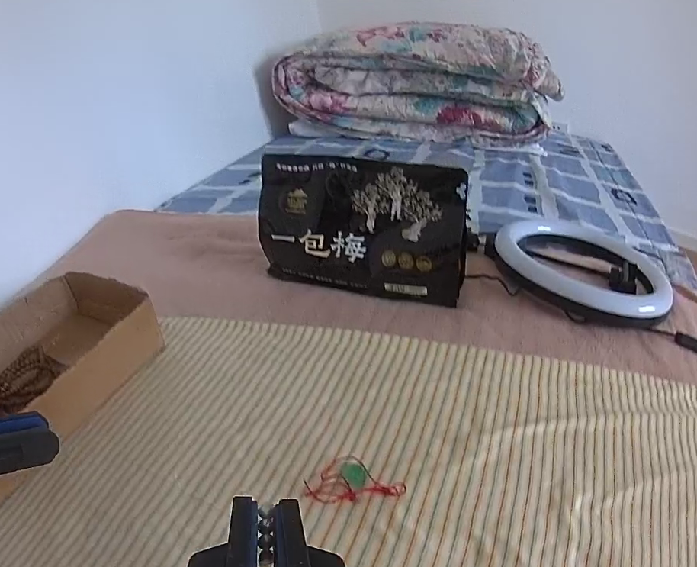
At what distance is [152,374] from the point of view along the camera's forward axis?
422mm

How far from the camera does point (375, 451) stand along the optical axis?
13.36 inches

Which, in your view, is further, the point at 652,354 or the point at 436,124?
the point at 436,124

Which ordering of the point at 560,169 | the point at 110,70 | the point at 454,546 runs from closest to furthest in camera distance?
the point at 454,546 < the point at 110,70 < the point at 560,169

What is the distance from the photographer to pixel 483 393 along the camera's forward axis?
15.25 inches

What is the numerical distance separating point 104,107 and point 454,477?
817 mm

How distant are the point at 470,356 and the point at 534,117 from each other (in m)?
0.904

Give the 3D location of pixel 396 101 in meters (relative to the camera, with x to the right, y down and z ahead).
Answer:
(0.141, -0.485, 1.177)

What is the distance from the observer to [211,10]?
988 millimetres

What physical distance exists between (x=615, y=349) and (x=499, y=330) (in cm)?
13.5

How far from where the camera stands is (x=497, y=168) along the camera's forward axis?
1.020 metres

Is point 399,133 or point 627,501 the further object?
point 399,133

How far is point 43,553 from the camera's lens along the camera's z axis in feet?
0.811

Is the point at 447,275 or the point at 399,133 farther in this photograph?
the point at 399,133

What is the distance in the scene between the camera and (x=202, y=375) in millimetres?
418

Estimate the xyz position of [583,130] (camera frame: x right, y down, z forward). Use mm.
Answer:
(839, -572, 1449)

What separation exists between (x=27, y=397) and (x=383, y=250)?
409 millimetres

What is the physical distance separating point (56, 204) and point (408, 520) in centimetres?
71.7

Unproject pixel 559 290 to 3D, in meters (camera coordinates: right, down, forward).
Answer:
(0.234, -0.003, 0.484)

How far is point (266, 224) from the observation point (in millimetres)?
546

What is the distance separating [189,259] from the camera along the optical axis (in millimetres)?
636

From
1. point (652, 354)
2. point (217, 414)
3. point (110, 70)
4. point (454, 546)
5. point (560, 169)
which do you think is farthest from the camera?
point (560, 169)

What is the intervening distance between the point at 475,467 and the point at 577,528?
3.65 inches
